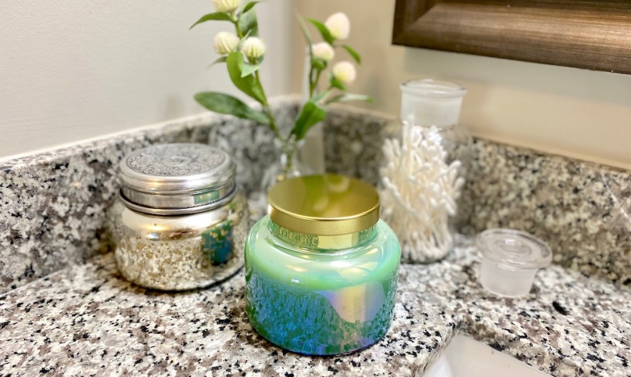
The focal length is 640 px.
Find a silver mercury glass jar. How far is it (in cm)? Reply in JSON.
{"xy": [178, 217], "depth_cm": 51.0}
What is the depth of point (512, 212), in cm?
59.7
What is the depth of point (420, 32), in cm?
59.0
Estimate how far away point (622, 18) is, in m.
0.502
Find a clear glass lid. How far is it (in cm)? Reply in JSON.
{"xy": [514, 249], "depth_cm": 55.6}
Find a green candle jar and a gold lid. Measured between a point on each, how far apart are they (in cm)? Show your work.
Green candle jar: pixel (321, 267), depth ≈ 45.2 cm
Gold lid: pixel (323, 204), depth ≈ 48.6 cm
Offset in the image plane ≈ 4.4 cm
Depth offset = 48.6 - 45.2 = 3.4 cm
Straight-line distance = √(offset in the image plane² + depth offset²) = √(4.4² + 3.4²) = 5.6 cm
